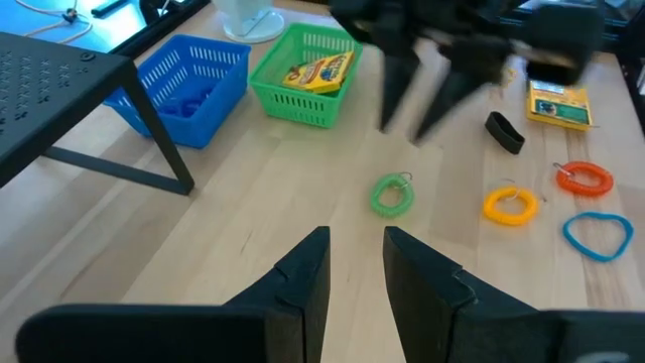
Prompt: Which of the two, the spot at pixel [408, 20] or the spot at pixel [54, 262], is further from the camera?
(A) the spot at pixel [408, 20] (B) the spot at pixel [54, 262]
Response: (B) the spot at pixel [54, 262]

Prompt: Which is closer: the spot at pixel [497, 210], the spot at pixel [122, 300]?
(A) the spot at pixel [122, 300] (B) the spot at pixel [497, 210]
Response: (A) the spot at pixel [122, 300]

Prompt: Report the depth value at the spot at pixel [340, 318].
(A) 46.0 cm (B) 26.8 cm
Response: (B) 26.8 cm

